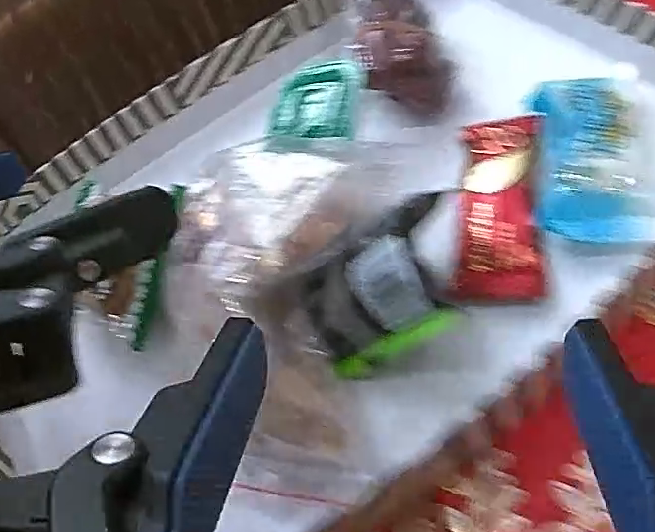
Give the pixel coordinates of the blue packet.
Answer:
(585, 158)

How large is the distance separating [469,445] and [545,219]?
0.08m

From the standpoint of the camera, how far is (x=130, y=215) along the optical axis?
5.91 inches

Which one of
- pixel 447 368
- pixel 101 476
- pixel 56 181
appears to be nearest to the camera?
pixel 101 476

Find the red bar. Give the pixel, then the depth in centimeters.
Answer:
(500, 214), 21.0 centimeters

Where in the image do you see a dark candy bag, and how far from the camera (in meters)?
(401, 40), 0.241 meters

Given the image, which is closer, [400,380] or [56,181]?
[400,380]

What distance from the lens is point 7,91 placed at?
465 millimetres

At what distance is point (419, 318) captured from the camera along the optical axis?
0.601 ft

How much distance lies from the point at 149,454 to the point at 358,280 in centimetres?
11.5

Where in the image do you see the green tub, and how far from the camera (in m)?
(316, 97), 0.239 m

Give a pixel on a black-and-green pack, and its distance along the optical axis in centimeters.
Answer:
(385, 297), 18.5 centimeters

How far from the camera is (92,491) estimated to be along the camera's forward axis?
7.4 cm

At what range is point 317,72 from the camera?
244mm

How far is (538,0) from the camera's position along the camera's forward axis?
267 mm

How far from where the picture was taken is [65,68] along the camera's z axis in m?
0.48

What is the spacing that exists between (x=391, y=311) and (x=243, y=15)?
0.44 m

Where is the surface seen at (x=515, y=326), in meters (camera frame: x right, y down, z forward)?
(0.062, 0.021, 0.196)

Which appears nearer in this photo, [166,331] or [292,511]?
[292,511]

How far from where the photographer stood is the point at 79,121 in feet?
1.70

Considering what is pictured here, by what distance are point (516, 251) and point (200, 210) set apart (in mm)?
109

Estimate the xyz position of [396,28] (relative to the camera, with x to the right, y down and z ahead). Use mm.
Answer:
(29, -105, 253)
